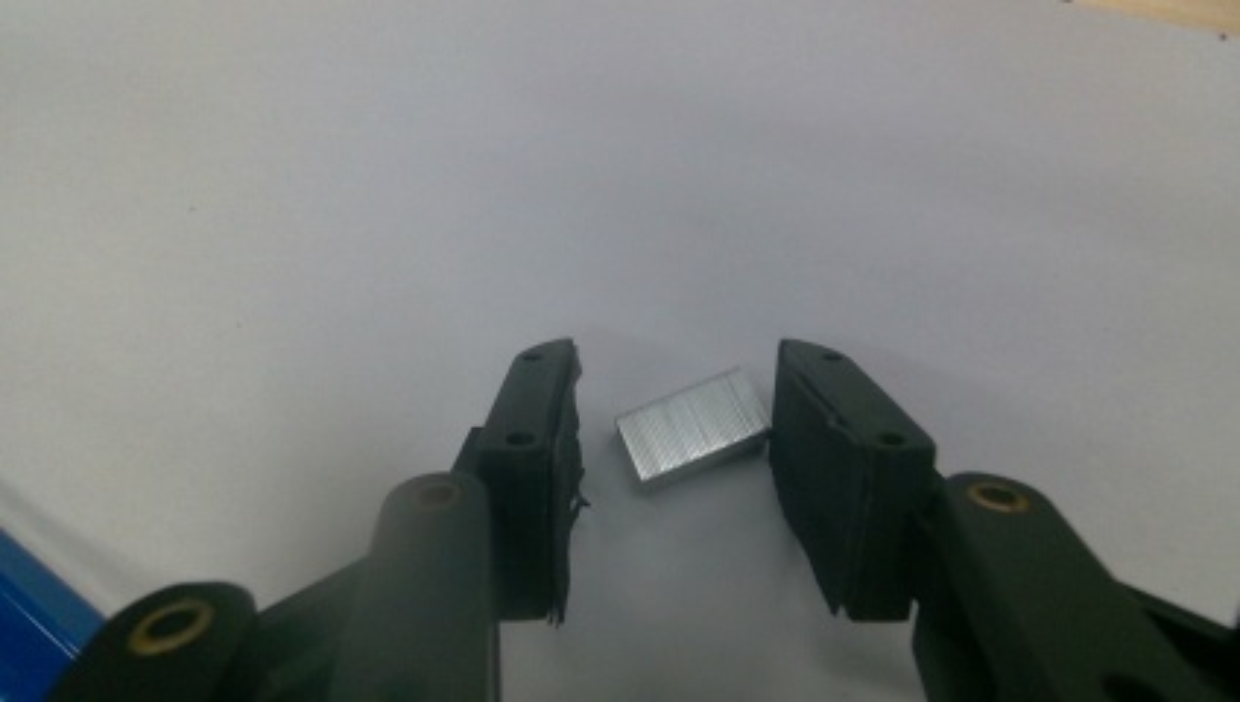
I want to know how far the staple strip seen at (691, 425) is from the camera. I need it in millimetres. It's roughly 105 millimetres from the lens.
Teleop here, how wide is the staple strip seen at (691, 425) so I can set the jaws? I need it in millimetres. Around 13 millimetres across.
